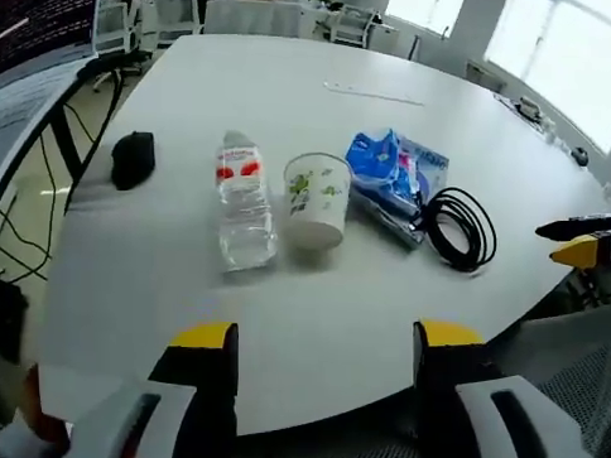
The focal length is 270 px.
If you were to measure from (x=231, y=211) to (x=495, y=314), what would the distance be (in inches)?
12.28

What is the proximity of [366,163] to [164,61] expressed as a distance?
0.648 m

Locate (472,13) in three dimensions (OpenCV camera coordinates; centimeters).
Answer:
(191.2, -249.2, 186.1)

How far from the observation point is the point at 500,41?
1749 mm

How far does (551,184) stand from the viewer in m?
0.531

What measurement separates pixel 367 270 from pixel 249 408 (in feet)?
0.560

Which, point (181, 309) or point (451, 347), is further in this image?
point (181, 309)

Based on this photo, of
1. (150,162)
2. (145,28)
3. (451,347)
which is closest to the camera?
(451,347)

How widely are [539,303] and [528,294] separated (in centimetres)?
3.3

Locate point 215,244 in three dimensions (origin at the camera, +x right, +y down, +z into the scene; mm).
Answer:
(-88, 16, 249)

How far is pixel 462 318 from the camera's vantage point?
23.7 centimetres

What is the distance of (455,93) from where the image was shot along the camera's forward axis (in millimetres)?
834

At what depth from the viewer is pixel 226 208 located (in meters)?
0.241

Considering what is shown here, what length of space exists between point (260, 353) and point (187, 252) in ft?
0.379

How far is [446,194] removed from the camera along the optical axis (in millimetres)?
317

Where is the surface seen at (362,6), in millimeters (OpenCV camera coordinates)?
(1014, -4204, 3686)

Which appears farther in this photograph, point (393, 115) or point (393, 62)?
point (393, 62)

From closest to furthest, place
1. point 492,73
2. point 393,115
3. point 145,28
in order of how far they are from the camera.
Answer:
1. point 393,115
2. point 492,73
3. point 145,28

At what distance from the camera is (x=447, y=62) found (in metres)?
2.423

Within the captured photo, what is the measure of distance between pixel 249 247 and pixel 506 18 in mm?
3396

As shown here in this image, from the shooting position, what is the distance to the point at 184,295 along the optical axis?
21.1 cm

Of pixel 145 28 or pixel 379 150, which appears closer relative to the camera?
pixel 379 150

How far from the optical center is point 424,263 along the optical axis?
0.278 metres
